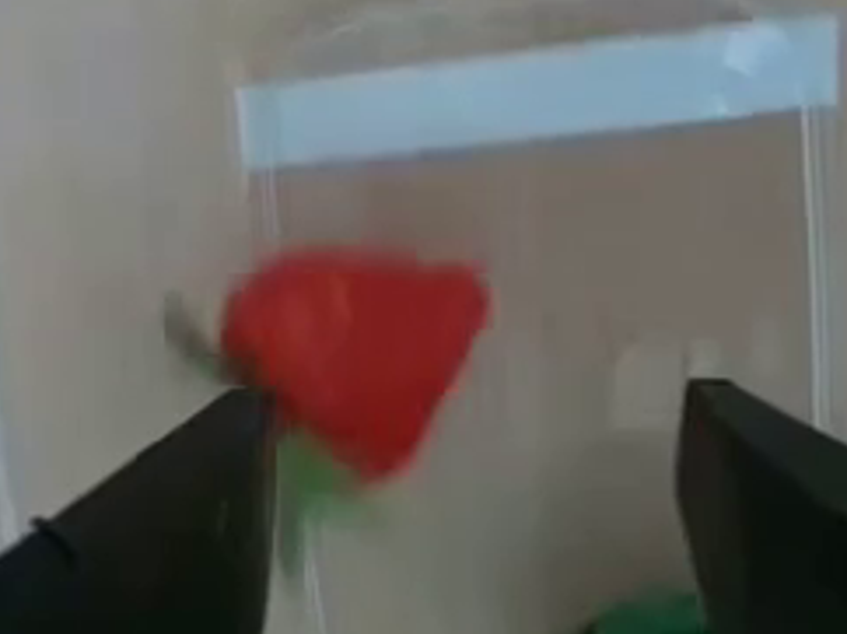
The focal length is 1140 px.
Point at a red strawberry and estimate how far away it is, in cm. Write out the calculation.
Position in the image: (348, 320)
Edges: (247, 281), (447, 389)
Span in the image = √((447 - 247)² + (389 - 281)²) = 227 px
Actual span ≈ 3.3 cm
Depth = focal length × actual span / span in the image = 1140 × 3.3 / 227 = 16.6 cm
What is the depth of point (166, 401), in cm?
17.8
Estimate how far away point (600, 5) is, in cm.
15.4
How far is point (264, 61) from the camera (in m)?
0.164
